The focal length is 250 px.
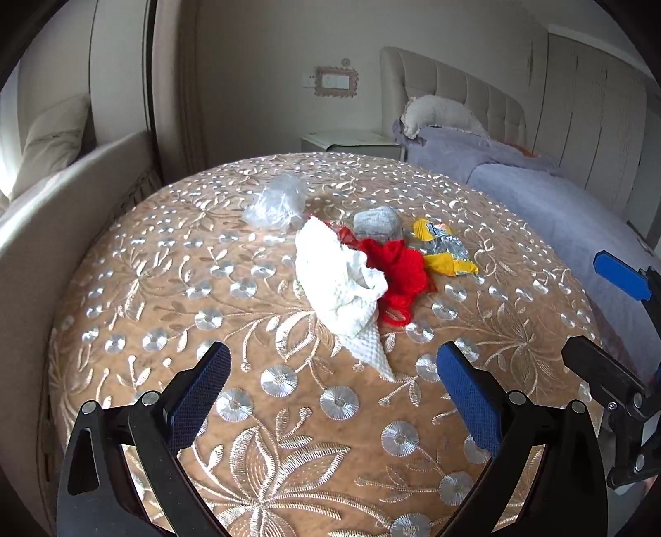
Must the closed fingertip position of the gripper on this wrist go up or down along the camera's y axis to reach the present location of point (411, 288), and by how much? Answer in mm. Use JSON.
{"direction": "up", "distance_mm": 25}

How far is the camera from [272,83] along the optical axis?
104.4 cm

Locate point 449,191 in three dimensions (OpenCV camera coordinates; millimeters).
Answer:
(235, -171, 451)

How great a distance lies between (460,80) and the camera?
129.0 centimetres

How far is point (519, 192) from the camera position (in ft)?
2.503

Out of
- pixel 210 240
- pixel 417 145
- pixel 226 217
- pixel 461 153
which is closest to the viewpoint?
pixel 210 240

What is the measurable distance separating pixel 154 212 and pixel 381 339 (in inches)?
15.46

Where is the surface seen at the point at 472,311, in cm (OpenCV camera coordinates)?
(13.4, 3.3, 21.5)

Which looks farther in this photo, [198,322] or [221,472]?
[198,322]

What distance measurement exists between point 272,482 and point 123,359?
15.4 cm

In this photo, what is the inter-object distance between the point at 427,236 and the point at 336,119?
1.409m

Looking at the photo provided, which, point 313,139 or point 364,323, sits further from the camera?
point 313,139

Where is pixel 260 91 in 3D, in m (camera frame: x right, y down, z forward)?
(-0.379, -0.980, 1.050)

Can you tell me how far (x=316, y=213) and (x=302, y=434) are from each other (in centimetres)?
27.2

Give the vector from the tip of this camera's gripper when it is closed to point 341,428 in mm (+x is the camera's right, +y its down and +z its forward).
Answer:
(6, 60, 8)

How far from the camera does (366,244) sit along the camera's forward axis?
0.228 m

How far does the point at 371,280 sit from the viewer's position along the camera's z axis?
0.174m

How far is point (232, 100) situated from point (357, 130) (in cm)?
78.8

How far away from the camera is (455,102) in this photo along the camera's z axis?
4.145 feet

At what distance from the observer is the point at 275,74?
101.7 cm

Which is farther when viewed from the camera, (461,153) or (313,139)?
(313,139)

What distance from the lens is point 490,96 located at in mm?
1462

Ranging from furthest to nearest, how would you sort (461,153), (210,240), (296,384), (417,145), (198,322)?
(417,145) > (461,153) > (210,240) > (198,322) > (296,384)

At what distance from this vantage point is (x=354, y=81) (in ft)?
3.920

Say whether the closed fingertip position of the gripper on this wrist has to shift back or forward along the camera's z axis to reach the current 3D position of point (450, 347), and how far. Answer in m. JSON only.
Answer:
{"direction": "back", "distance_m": 0.031}

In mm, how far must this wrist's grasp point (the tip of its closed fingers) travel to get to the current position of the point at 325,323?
61

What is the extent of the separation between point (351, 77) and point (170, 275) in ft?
5.064
